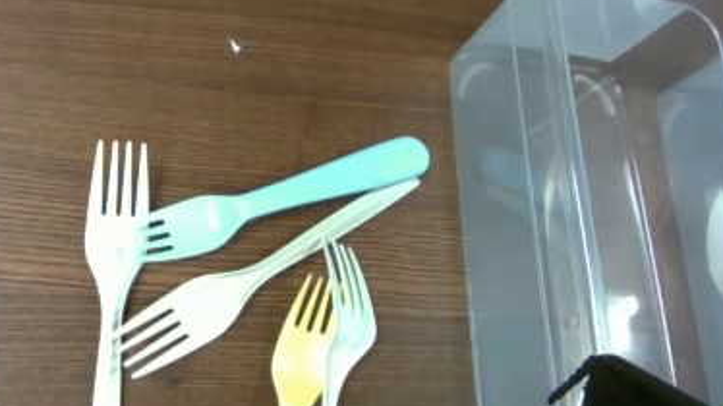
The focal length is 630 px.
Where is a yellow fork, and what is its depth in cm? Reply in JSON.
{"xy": [300, 354], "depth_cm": 27.5}
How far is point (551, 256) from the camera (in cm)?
24.3
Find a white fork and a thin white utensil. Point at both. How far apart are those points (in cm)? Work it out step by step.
White fork: at (113, 238), depth ≈ 27.3 cm
Thin white utensil: at (184, 319), depth ≈ 26.9 cm
Difference in the image plane ≈ 4.7 cm
Depth difference = 27.3 − 26.9 = 0.4 cm
Total distance = √(difference in the image plane² + depth difference²) = √(4.7² + 0.4²) = 4.7 cm
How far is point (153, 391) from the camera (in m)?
0.259
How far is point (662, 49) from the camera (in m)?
0.340
